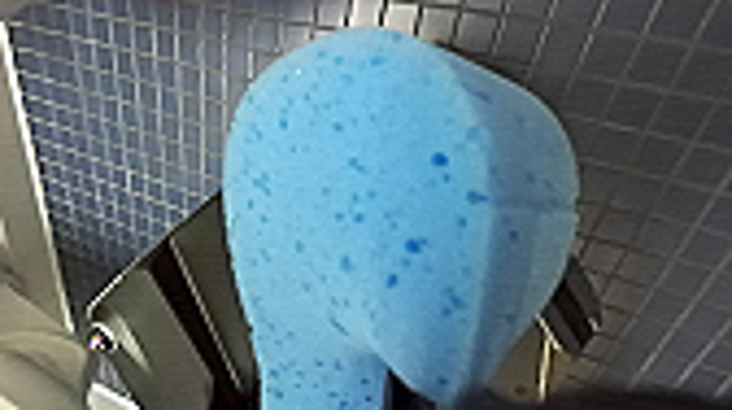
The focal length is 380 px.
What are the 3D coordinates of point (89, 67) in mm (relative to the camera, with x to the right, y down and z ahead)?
(-547, -289, 776)

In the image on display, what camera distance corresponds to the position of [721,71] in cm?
43.2

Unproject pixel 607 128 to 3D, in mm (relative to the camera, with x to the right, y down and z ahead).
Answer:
(330, -104, 495)

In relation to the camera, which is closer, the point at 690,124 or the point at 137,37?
the point at 690,124

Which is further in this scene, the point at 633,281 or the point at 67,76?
the point at 67,76

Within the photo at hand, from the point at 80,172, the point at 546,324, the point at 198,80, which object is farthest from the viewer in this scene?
the point at 80,172

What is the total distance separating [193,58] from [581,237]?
70.7 cm

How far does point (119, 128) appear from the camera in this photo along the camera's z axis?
814 millimetres

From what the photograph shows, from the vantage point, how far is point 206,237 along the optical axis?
502 mm

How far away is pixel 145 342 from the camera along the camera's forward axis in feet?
1.825

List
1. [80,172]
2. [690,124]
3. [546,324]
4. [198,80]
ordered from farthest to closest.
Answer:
[80,172] > [198,80] > [690,124] > [546,324]

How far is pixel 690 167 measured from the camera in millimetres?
480

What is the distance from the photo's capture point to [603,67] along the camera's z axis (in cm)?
47.1

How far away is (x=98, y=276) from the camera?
1.063 m

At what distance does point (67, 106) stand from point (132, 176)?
212 millimetres

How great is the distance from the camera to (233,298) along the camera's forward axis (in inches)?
19.56

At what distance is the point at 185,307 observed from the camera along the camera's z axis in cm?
51.9

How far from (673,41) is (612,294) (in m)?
0.355

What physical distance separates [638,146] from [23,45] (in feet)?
3.842

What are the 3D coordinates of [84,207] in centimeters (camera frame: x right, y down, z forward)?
(-69.0, -0.3, 96.5)

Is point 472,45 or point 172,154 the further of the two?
point 172,154

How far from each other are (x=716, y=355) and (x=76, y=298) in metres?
1.506

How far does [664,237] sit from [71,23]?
1095 millimetres
